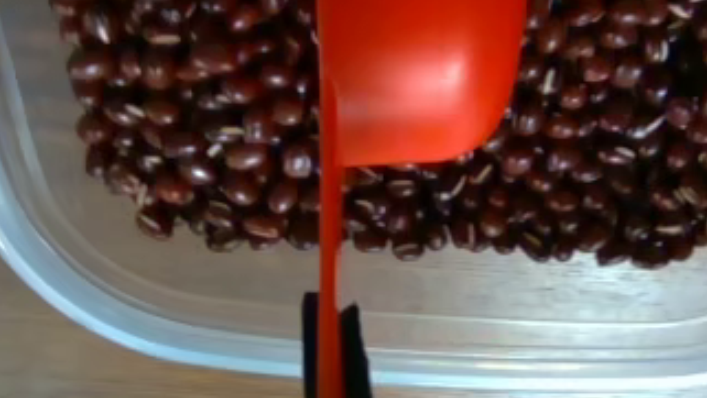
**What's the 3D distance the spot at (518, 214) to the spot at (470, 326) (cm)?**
They're about 8.8 cm apart.

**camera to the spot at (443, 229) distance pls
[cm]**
The spot at (443, 229) sits about 14.8 cm away.

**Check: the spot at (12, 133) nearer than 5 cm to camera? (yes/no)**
No.

